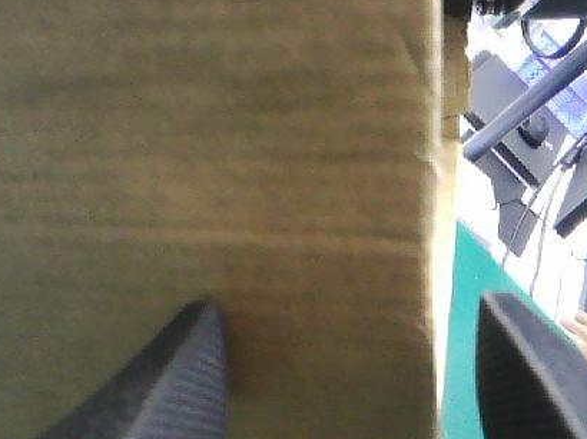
From the lens, pixel (214, 9) is about 10 cm away.
Pixel (66, 425) lies at roughly 8 cm from the camera.
The direct distance between pixel (354, 419) and pixel (103, 6) works out to 8 cm.
Measured point to point, pixel (6, 153) and pixel (216, 431) are 6 cm apart.
Pixel (354, 419) sits 12 cm from the camera.
The segment joining pixel (66, 425) and pixel (214, 9) has a length of 6 cm.
